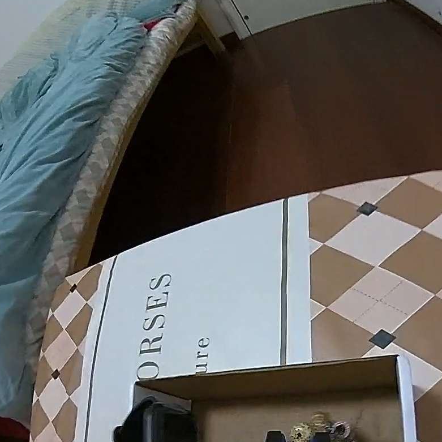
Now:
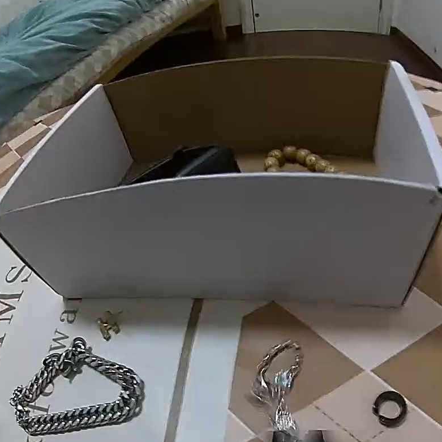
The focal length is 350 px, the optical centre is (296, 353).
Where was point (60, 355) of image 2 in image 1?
out of view
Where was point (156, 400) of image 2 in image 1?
out of view
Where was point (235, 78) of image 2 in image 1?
[253, 378]
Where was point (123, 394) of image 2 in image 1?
out of view
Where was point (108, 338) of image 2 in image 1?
out of view
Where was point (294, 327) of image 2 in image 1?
out of view
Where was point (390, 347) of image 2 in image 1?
out of view
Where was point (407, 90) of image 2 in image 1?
out of view
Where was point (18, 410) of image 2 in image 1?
out of view
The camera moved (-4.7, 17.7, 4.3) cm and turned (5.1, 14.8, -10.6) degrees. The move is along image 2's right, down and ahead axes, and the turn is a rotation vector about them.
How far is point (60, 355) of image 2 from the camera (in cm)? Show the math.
Same point in image 1: out of view, so can't triangulate
Depth by eye ≈ 14.0 cm
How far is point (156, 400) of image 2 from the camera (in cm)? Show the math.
Same point in image 1: out of view, so can't triangulate
Depth by eye ≈ 13.8 cm
